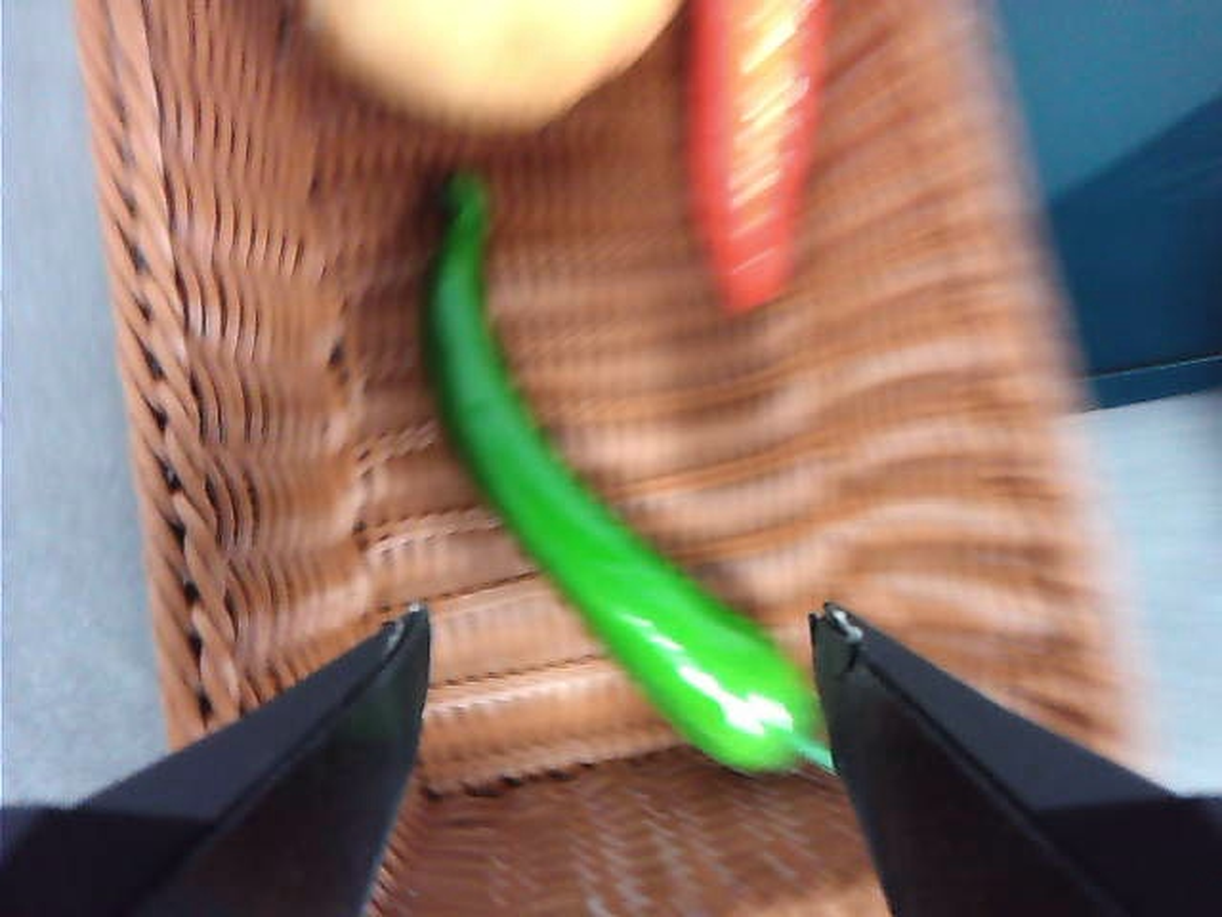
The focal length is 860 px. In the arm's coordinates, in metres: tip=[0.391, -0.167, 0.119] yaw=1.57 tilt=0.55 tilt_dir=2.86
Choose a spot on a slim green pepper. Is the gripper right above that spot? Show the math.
Slim green pepper: at (583, 537)
Where the gripper would land: (576, 624)
Error right in the picture ≈ 0.001 m
Error up in the picture ≈ 0.019 m
Picture right, in the arm's axes = (cos(yaw), sin(yaw)) = (cos(1.57), sin(1.57)) = (0.001, 1.000)
Picture up, in the arm's axes = (-sin(yaw), cos(yaw)) = (-1.000, 0.001)
Move = error right * picture right + error up * picture up = 0.001 * (0.001, 1.000) + 0.019 * (-1.000, 0.001) = (-0.019, 0.001) m
New position = tip + move = (0.391, -0.167) + (-0.019, 0.001) = (0.372, -0.166) m
Length of the move = sqrt((-0.019)^2 + 0.001^2) = 0.019 m
Lined up (within 0.02 m)? 0.019 < 0.02, so yes
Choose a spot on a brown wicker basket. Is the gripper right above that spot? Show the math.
Brown wicker basket: at (231, 383)
Where the gripper would land: (576, 624)
Error right in the picture ≈ -0.073 m
Error up in the picture ≈ 0.050 m
Picture right, in the arm's axes = (cos(yaw), sin(yaw)) = (cos(1.57), sin(1.57)) = (0.001, 1.000)
Picture up, in the arm's axes = (-sin(yaw), cos(yaw)) = (-1.000, 0.001)
Move = error right * picture right + error up * picture up = -0.073 * (0.001, 1.000) + 0.050 * (-1.000, 0.001) = (-0.050, -0.073) m
New position = tip + move = (0.391, -0.167) + (-0.050, -0.073) = (0.341, -0.240) m
Length of the move = sqrt((-0.050)^2 + (-0.073)^2) = 0.088 m
Lined up (within 0.02 m)? 0.088 >= 0.02, so no
